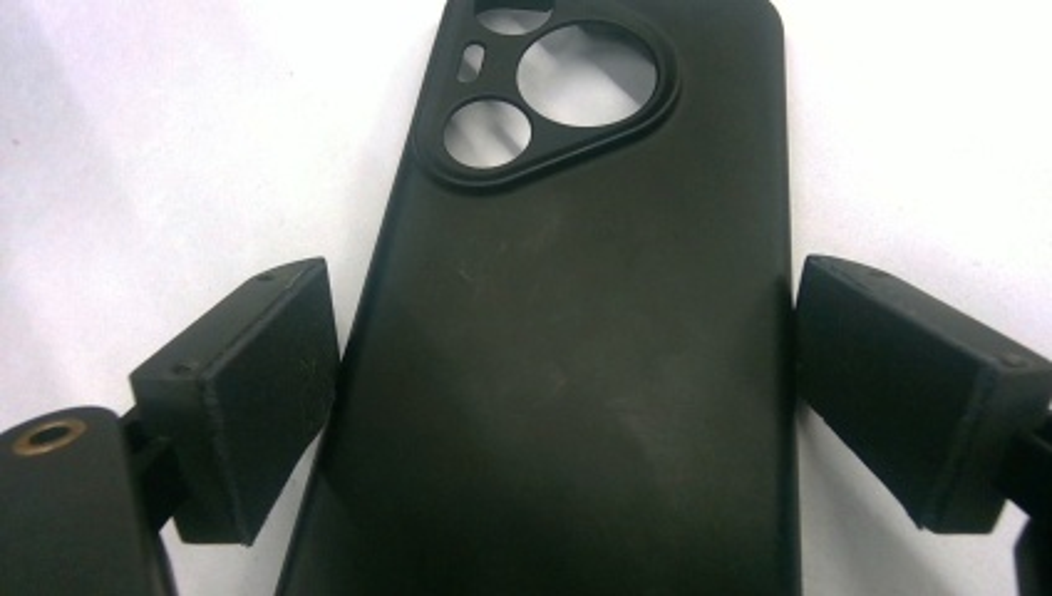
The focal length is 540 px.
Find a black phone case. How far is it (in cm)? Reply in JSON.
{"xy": [557, 458], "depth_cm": 7.6}
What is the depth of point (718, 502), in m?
0.072
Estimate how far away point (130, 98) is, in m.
0.132
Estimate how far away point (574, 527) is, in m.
0.072
